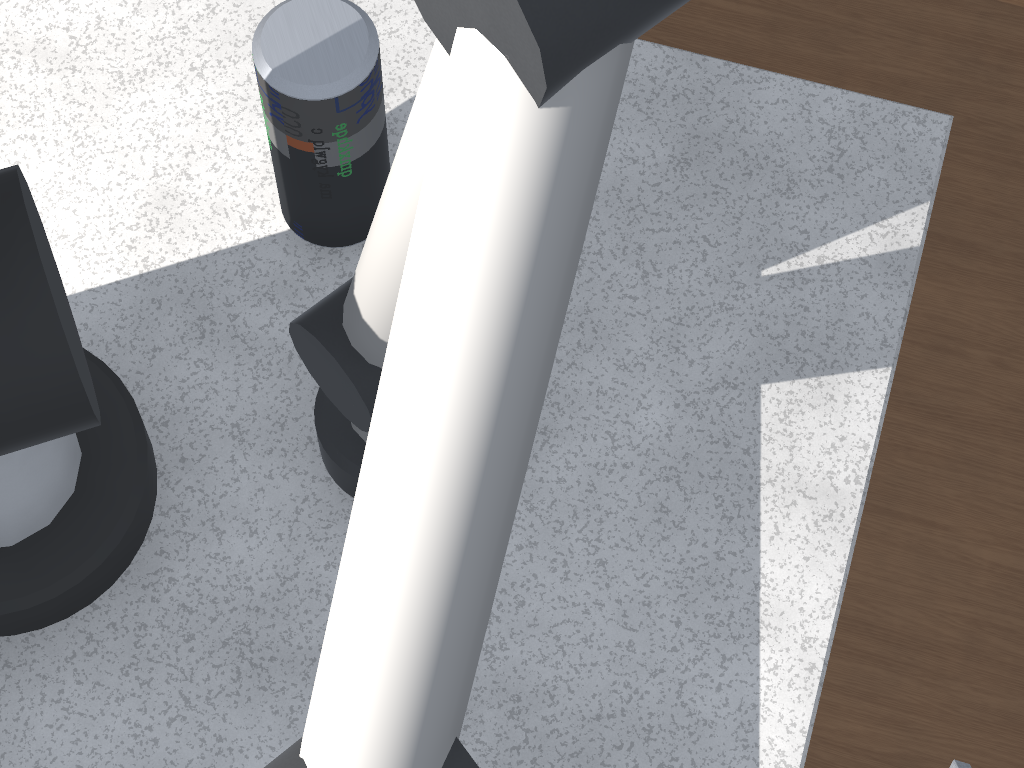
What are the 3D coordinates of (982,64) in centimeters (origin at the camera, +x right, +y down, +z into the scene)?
(44.8, -30.4, 189.4)

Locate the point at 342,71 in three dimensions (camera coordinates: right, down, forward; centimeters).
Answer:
(-7.0, -12.9, 81.9)

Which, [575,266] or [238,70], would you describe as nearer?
[575,266]

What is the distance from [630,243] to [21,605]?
32.4cm

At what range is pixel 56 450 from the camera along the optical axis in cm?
81.0

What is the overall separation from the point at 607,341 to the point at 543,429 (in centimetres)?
5.4

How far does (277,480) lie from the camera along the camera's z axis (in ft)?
2.91

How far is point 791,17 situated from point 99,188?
1.10 metres

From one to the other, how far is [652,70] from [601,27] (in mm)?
544

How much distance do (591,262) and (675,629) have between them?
183 millimetres

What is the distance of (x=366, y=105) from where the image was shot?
0.84 meters

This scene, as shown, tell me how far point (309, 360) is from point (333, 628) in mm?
293

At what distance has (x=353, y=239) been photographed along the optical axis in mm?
927

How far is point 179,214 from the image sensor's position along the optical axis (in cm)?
94.3

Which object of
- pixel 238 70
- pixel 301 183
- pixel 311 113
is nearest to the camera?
pixel 311 113

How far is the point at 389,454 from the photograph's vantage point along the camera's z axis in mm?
495

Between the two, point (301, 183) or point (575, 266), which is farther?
point (301, 183)

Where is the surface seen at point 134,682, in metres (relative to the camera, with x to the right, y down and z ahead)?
(-0.161, 0.127, 0.846)

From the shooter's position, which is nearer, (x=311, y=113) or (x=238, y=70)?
(x=311, y=113)

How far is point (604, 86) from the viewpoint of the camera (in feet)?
1.51

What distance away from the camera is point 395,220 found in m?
0.63

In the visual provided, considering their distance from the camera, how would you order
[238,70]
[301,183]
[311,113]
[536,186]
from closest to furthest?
[536,186]
[311,113]
[301,183]
[238,70]

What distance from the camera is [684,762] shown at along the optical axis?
83.4 centimetres
